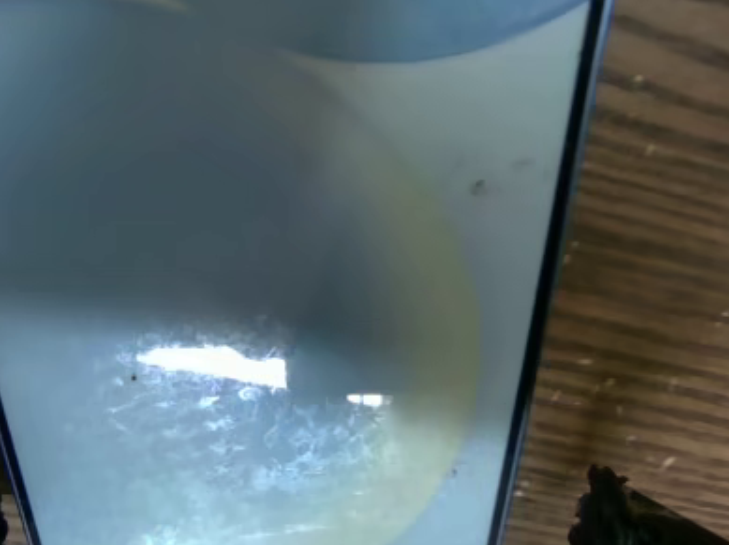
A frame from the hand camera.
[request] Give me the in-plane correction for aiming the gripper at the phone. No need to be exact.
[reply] Left: 1 cm, up: 6 cm
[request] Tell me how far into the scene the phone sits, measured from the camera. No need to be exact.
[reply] 7 cm
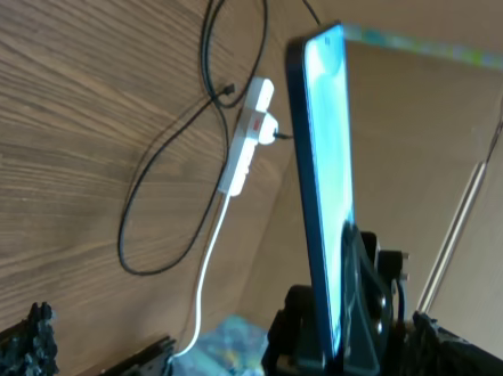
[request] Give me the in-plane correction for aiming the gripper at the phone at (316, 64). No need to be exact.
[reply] Right: 3 cm, up: 6 cm
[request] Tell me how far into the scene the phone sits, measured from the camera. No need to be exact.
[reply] 14 cm
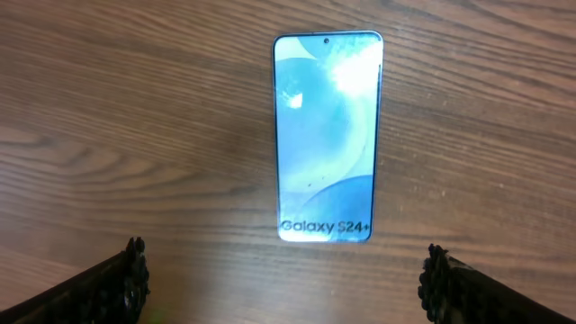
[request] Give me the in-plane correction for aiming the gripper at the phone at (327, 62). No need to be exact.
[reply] Right: 3 cm, up: 5 cm
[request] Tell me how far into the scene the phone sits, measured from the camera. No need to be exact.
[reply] 20 cm
